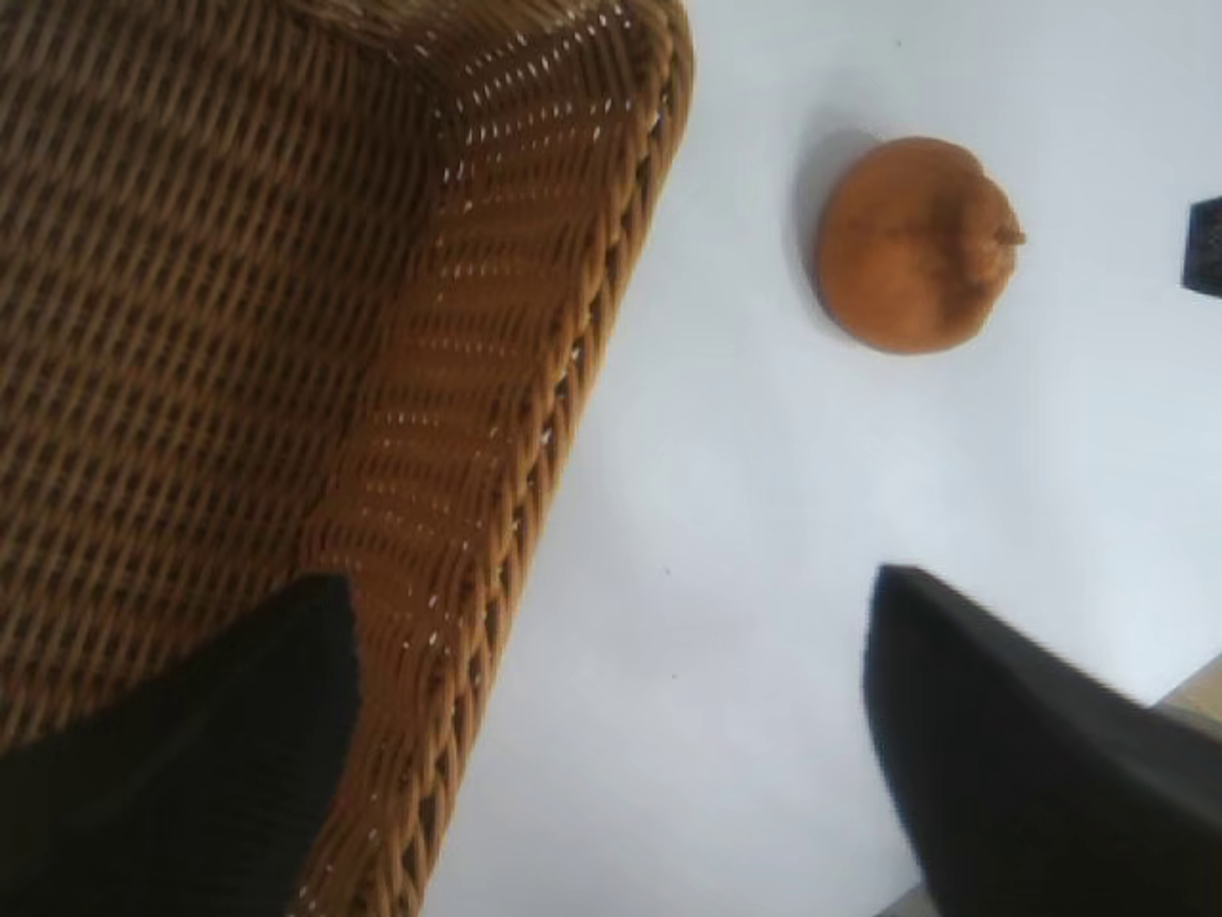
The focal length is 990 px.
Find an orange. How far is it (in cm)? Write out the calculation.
Position in the image: (913, 243)
Opposite edges: (860, 339), (967, 151)
Size in pixels = sqrt((967 - 860)**2 + (339 - 151)**2) = 216 px
True size ~ 8.4 cm
Depth = focal length * true size / size in pixels = 990 * 8.4 / 216 = 38.5 cm
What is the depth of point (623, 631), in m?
0.38
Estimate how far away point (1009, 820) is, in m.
0.09
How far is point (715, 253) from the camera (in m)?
0.39
